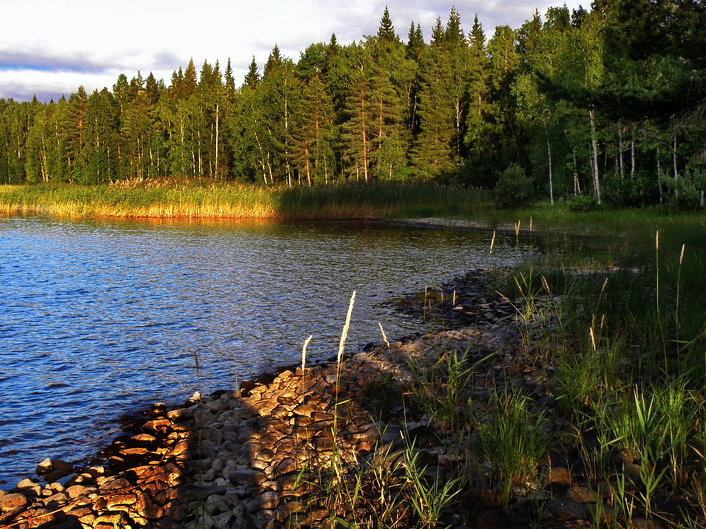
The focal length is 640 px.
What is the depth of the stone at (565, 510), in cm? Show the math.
Edges: (546, 510), (588, 510)
Physical size ≈ 28.0 cm
Size in the image = 588 - 546 = 42 px
Depth = focal length · physical size / size in the image = 640 · 28.0 / 42 = 426.7 cm
